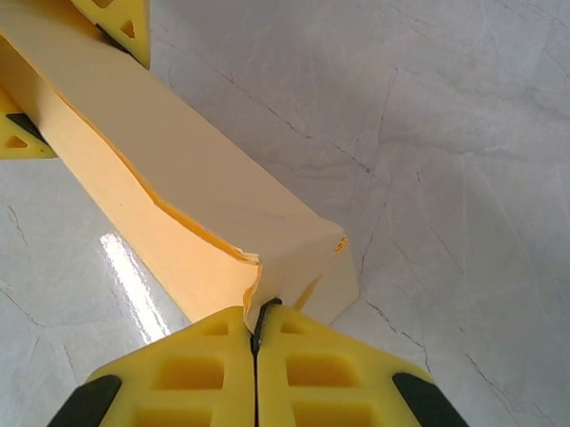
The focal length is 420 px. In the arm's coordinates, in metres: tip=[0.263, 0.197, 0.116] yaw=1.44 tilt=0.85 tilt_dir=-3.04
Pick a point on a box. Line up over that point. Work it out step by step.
Box: pixel (179, 161)
Where the gripper would land: (313, 329)
Gap right in the image: about -0.015 m
Gap up in the image: about 0.038 m
Image right, in the arm's axes = (cos(yaw), sin(yaw)) = (cos(1.44), sin(1.44)) = (0.130, 0.991)
Image up, in the arm's axes = (-sin(yaw), cos(yaw)) = (-0.991, 0.130)
Move = gap right * image right + gap up * image up = -0.015 * (0.130, 0.991) + 0.038 * (-0.991, 0.130) = (-0.040, -0.010) m
Target = tip + move = (0.263, 0.197) + (-0.040, -0.010) = (0.223, 0.187) m
Length of the move = sqrt((-0.040)^2 + (-0.010)^2) = 0.041 m
Lined up before the move (within 0.02 m)? 0.041 >= 0.02, so no
